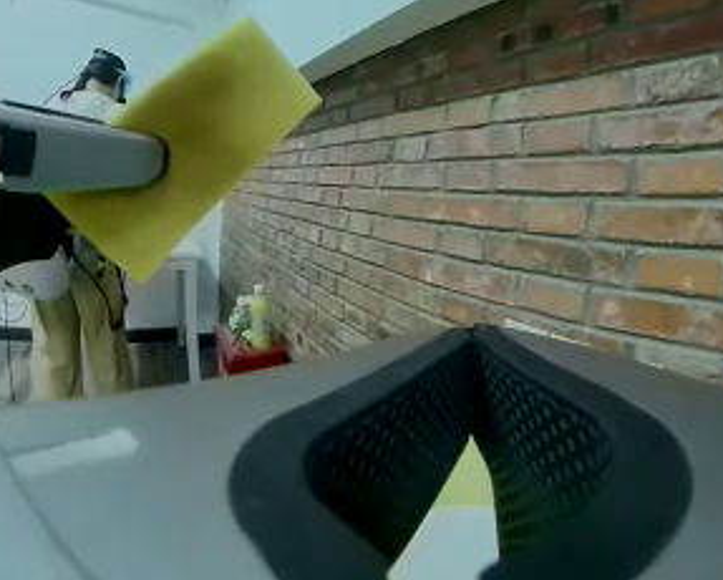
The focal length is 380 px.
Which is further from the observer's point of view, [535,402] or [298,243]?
[298,243]

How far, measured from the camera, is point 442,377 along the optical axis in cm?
10.4

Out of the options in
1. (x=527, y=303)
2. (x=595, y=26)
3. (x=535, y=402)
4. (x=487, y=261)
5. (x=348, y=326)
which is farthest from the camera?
(x=348, y=326)

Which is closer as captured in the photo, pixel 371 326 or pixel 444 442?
pixel 444 442

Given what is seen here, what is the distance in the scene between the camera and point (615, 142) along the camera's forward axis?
378 millimetres

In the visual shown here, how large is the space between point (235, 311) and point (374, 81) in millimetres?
1077

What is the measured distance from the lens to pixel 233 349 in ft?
4.765

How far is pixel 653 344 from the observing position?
0.387 metres

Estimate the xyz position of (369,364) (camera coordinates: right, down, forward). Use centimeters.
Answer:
(0.2, 1.9, 10.1)

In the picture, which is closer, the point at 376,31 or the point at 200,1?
the point at 376,31

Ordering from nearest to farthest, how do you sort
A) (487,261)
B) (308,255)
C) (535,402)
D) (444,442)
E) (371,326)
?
(535,402)
(444,442)
(487,261)
(371,326)
(308,255)

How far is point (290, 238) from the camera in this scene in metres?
1.384

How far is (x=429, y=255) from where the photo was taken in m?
0.730

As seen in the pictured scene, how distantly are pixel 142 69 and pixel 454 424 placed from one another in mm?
2914

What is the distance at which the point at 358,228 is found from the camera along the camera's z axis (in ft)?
3.133

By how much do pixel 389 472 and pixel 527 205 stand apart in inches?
20.05

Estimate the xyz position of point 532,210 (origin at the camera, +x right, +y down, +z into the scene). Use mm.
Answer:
(246, -106, 510)

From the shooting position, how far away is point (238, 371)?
4.621 ft

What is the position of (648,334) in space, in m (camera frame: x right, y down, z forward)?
(0.331, 0.077, 0.390)

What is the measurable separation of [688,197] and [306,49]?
938 mm

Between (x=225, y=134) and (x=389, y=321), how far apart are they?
2.325 ft

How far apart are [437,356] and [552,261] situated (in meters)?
0.465

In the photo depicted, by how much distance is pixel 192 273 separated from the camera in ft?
6.310
